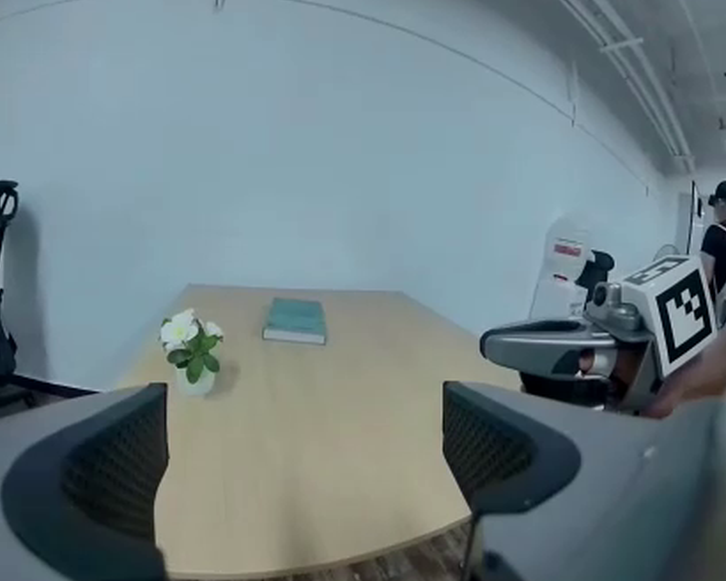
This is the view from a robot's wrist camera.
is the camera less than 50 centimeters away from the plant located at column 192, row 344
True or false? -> True
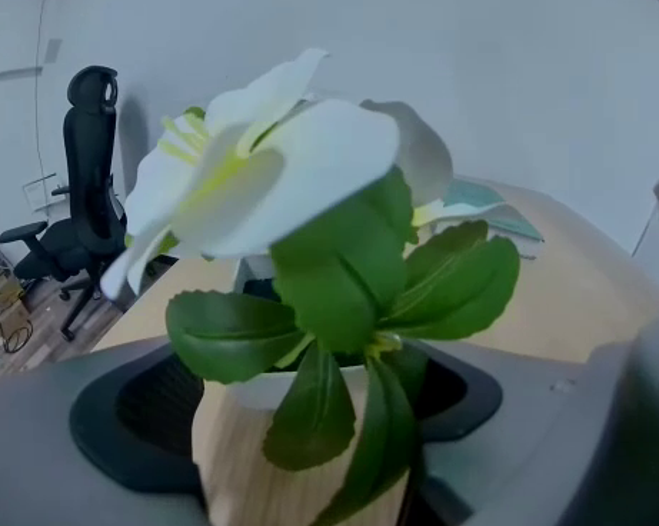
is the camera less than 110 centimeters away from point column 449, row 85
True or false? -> True
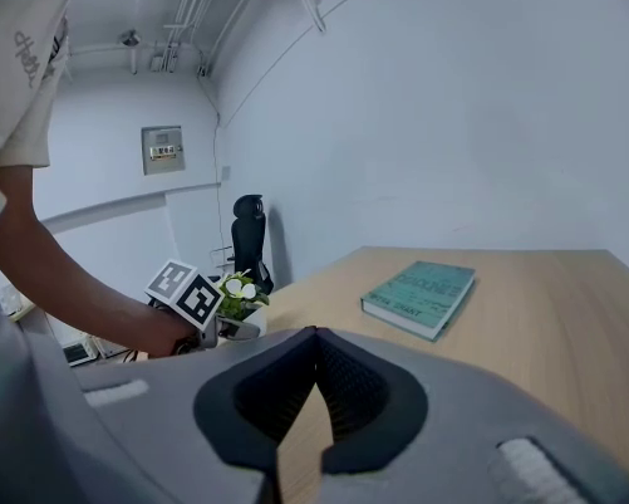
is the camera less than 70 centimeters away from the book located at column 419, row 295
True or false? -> True
